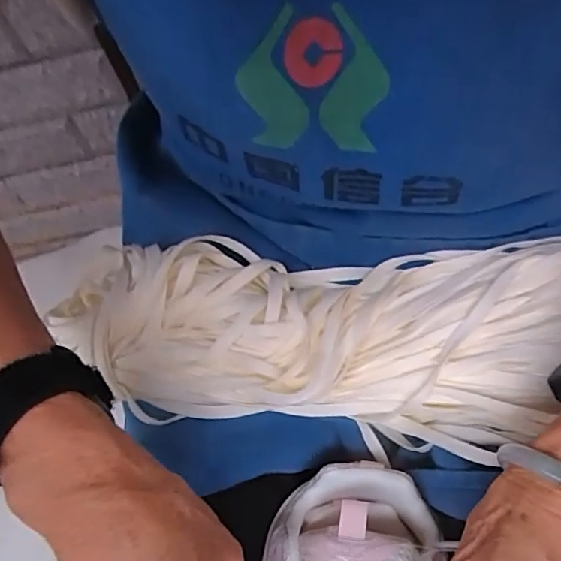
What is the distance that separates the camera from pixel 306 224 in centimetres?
33.5

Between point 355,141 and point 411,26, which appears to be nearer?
point 411,26

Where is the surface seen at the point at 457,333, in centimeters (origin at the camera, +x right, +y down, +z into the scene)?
(10.6, 3.3, 30.9)

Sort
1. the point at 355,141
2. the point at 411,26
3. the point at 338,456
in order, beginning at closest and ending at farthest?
the point at 411,26 < the point at 355,141 < the point at 338,456

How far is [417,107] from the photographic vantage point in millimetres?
261

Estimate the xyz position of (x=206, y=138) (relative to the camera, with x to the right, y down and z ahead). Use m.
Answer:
(-0.034, -0.066, 0.309)

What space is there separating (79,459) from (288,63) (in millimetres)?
181

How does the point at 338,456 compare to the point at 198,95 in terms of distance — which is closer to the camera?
the point at 198,95

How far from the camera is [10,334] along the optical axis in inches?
9.36

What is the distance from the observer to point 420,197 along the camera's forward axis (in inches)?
11.49

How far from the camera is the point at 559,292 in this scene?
30.9 centimetres

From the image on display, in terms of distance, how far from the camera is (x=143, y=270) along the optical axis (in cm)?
34.8

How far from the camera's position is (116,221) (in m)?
0.894

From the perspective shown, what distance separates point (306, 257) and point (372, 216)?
5.8 cm

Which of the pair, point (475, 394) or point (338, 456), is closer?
point (475, 394)

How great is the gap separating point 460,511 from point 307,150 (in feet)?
0.691

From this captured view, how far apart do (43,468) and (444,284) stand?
0.236 meters

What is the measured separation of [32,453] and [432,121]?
22.1 centimetres

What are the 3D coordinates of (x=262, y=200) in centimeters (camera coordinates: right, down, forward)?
(-0.7, -4.0, 32.8)

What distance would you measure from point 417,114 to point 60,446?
0.208 m

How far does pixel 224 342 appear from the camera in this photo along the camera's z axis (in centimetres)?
31.9

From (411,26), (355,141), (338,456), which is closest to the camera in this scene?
(411,26)

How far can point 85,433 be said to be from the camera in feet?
0.705
